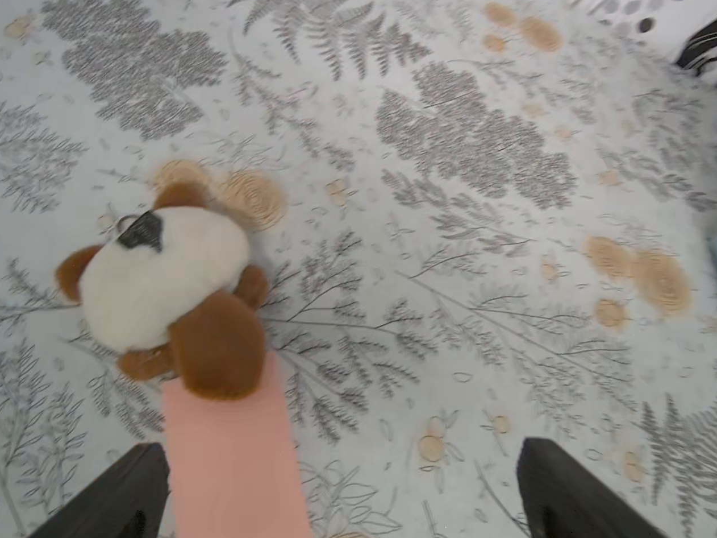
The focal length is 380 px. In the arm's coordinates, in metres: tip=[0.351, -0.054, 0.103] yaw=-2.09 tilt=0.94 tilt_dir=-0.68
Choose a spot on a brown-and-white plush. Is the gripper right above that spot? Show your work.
Brown-and-white plush: pixel (169, 286)
Where the gripper would land: (296, 448)
Error right in the picture: about -0.059 m
Error up in the picture: about 0.057 m
Picture right, in the arm's axes = (cos(yaw), sin(yaw)) = (cos(-2.09), sin(-2.09)) = (-0.496, -0.868)
Picture up, in the arm's axes = (-sin(yaw), cos(yaw)) = (0.868, -0.496)
Move = error right * picture right + error up * picture up = -0.059 * (-0.496, -0.868) + 0.057 * (0.868, -0.496) = (0.079, 0.023) m
New position = tip + move = (0.351, -0.054) + (0.079, 0.023) = (0.430, -0.031) m
Length of the move = sqrt(0.079^2 + 0.023^2) = 0.082 m
Lined up (within 0.02 m)? 0.082 >= 0.02, so no
